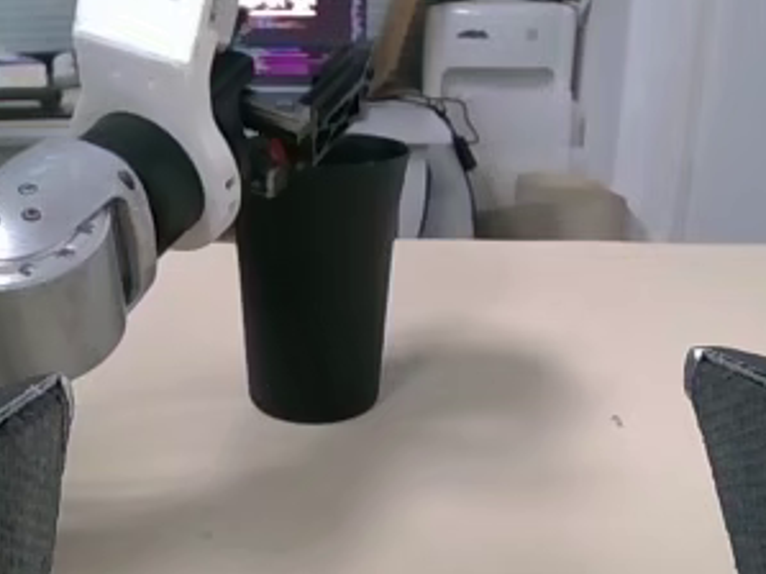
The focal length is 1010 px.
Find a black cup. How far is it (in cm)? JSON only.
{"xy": [311, 242], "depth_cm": 39.7}
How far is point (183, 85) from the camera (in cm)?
30.4
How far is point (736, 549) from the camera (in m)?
0.094
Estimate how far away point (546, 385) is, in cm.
47.2
